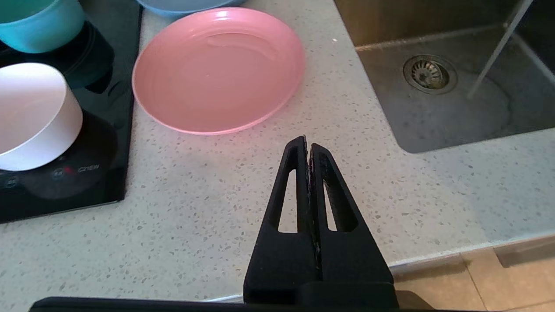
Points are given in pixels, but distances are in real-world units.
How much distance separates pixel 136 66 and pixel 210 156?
150mm

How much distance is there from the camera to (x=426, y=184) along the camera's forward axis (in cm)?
27.6

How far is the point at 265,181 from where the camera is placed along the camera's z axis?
28.8 centimetres

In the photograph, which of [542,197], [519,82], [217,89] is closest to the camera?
[542,197]

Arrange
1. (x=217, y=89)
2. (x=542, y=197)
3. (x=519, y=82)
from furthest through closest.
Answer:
(x=519, y=82) → (x=217, y=89) → (x=542, y=197)

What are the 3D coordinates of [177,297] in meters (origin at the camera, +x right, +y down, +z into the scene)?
(-0.086, 0.122, 0.243)

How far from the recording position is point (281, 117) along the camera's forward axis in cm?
32.2

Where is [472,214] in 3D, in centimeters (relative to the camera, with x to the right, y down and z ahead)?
(17.9, 5.4, 25.9)

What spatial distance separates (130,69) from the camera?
0.374 metres

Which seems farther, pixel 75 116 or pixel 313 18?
pixel 313 18

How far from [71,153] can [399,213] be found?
1.151ft

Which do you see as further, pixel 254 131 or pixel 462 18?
pixel 462 18

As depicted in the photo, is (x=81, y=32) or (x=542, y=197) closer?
(x=542, y=197)

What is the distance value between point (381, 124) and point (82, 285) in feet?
1.085

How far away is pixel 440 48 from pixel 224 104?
51.9 cm

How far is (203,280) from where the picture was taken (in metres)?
0.248

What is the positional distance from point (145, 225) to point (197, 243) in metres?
0.057

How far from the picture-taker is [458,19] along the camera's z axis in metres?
0.626

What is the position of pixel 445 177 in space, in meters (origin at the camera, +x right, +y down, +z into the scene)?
(0.165, 0.021, 0.278)

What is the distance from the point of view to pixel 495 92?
589mm

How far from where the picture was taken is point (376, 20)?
2.041ft

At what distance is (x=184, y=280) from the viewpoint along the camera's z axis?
249 millimetres

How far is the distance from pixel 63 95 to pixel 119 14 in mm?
189
